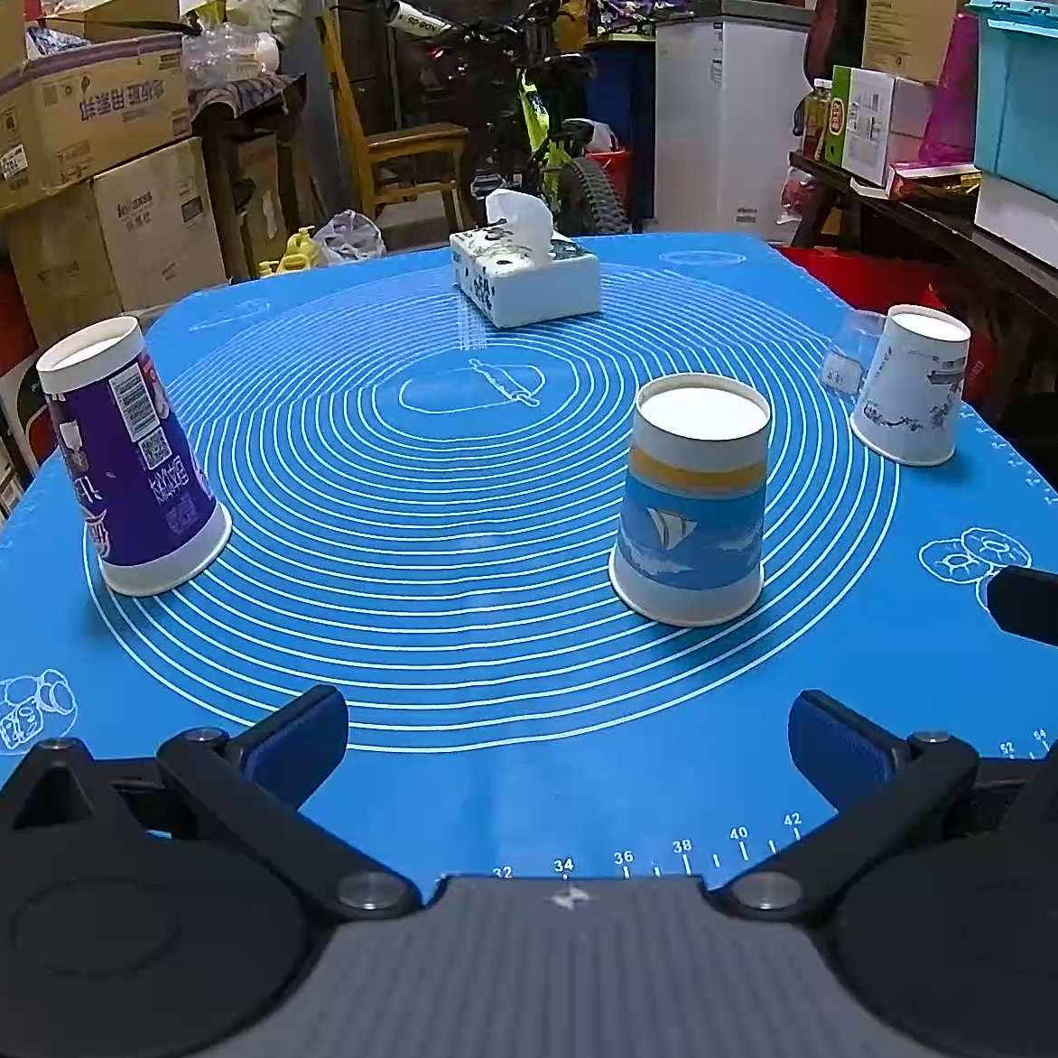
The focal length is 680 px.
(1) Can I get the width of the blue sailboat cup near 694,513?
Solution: Roughly 5.5 cm.
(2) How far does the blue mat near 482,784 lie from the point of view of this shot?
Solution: Roughly 22.2 cm.
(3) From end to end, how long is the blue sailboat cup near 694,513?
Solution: Roughly 10.4 cm.
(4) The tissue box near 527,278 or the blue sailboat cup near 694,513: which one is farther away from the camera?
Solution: The tissue box.
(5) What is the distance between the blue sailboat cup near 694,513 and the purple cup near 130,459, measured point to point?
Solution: Roughly 25.1 cm.
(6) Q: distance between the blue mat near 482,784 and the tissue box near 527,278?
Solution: Roughly 38.9 cm.
